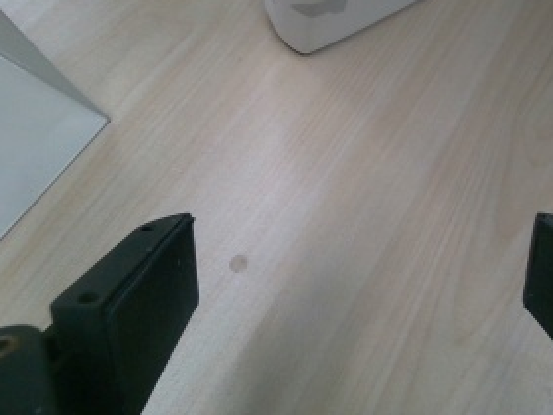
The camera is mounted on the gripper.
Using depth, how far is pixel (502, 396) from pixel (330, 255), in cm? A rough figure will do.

8 cm

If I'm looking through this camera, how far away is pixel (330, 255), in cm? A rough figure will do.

16 cm

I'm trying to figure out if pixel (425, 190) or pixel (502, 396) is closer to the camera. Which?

Pixel (502, 396)

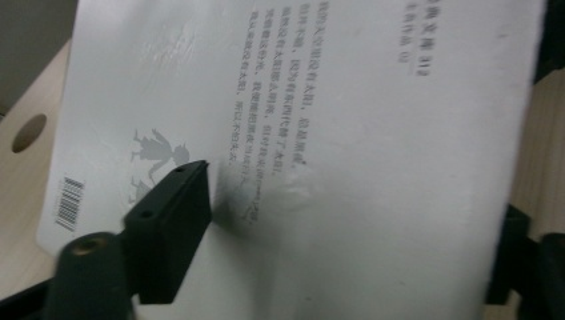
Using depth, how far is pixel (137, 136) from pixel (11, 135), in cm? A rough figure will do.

33 cm

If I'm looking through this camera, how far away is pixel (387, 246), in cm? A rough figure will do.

7 cm

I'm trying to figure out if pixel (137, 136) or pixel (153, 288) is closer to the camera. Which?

Pixel (153, 288)

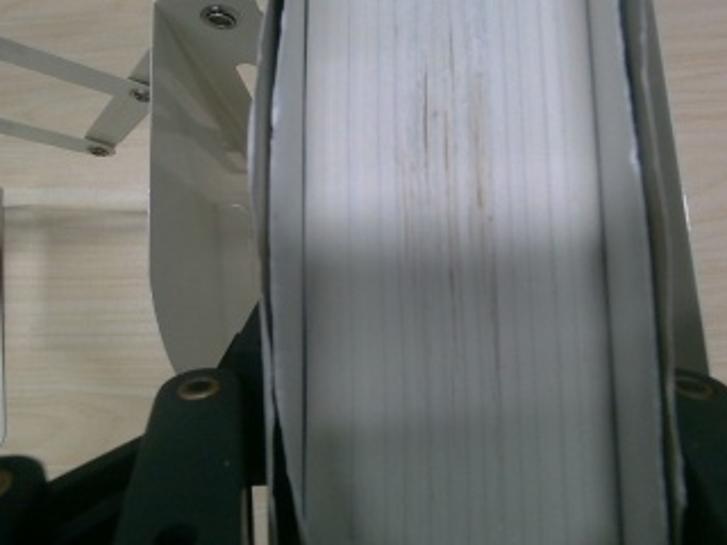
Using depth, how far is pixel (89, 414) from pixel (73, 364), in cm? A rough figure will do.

3 cm

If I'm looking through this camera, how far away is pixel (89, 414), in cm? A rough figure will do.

25 cm

